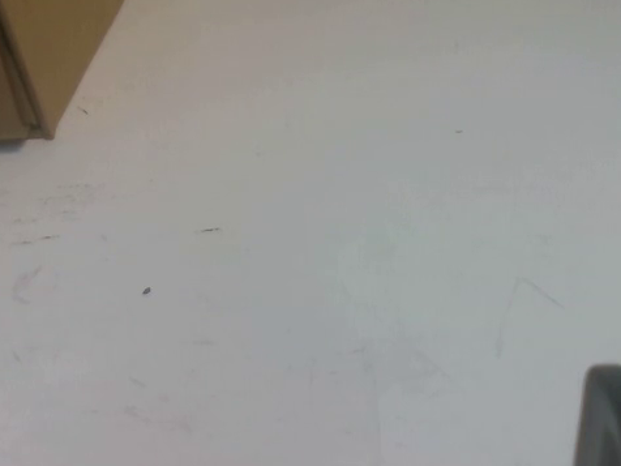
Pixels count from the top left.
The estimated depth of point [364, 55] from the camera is 50.2 cm.
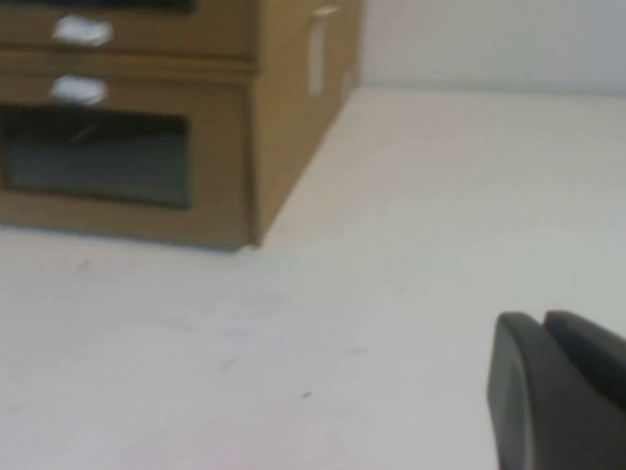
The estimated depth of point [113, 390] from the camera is 38.1 cm.
